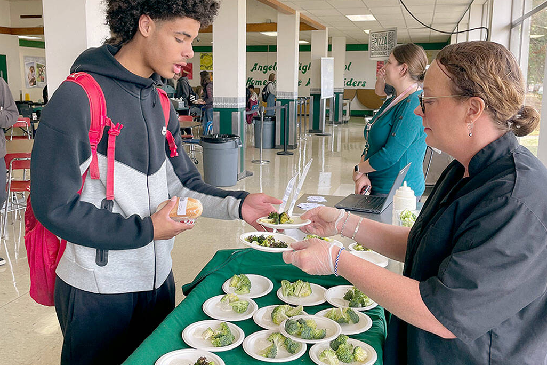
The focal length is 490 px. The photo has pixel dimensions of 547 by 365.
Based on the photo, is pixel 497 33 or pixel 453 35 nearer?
pixel 497 33

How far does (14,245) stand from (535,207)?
15.3 ft

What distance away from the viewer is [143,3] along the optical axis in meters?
1.42

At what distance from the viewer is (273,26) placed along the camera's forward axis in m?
14.1

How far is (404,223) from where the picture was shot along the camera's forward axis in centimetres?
224

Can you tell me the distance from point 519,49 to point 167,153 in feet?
19.2

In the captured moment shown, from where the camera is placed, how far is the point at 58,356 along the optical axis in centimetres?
276

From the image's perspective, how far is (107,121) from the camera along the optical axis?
136 cm

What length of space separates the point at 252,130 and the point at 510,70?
46.9ft

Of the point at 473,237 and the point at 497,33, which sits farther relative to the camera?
the point at 497,33

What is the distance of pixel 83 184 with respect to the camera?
137 cm

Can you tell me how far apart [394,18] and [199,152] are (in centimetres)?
629

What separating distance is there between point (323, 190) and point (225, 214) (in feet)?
17.7

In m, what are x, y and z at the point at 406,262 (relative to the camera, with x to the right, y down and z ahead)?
(0.38, 0.23, 1.43)

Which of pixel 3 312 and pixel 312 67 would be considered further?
pixel 312 67

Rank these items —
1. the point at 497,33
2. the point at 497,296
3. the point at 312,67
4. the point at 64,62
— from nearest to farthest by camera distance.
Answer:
the point at 497,296, the point at 64,62, the point at 497,33, the point at 312,67

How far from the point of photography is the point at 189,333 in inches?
55.4

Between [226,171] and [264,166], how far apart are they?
2063mm

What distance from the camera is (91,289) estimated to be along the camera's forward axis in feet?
4.73

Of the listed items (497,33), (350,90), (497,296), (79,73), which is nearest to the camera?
(497,296)

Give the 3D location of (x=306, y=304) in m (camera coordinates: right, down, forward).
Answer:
(0.11, 0.41, 1.67)

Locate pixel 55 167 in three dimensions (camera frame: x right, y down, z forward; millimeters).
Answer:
(-571, -40, 1261)

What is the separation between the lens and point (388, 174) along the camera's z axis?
10.8ft
